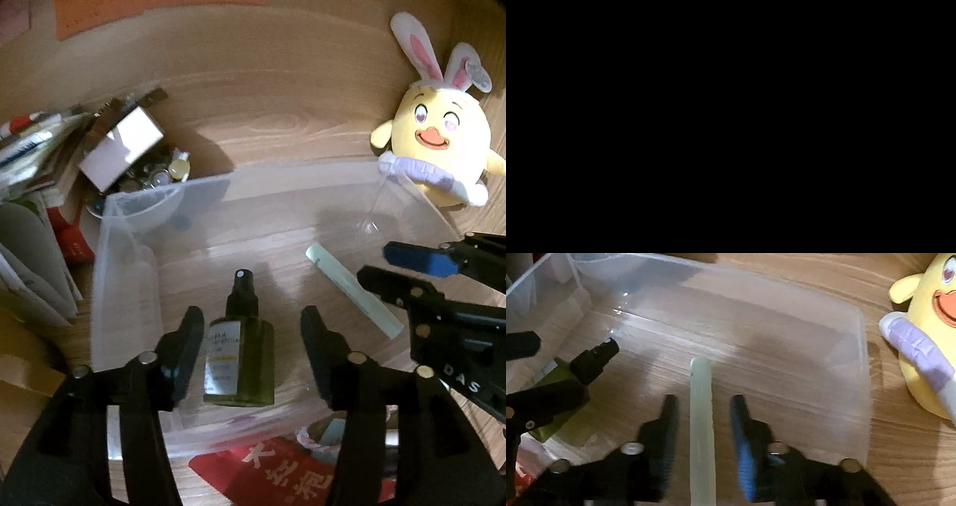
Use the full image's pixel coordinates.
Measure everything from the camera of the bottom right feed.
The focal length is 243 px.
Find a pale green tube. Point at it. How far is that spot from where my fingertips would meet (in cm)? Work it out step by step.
Where the fingertips would meet: pixel (703, 410), depth ≈ 12.9 cm
Pale green tube: pixel (701, 432), depth ≈ 14.7 cm
Forward = object depth - fingertip depth = 14.7 - 12.9 = 1.8 cm
Right of the fingertips ≈ -0.1 cm
Down from the fingertips ≈ 2.0 cm
Straight-line distance = √(forward² + right² + down²) = √(1.8² + (-0.1)² + 2.0²) = 2.7 cm
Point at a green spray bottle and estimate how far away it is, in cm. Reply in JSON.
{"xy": [564, 420], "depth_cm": 14.7}
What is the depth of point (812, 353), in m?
0.182
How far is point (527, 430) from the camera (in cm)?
8.3
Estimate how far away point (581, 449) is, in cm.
15.1
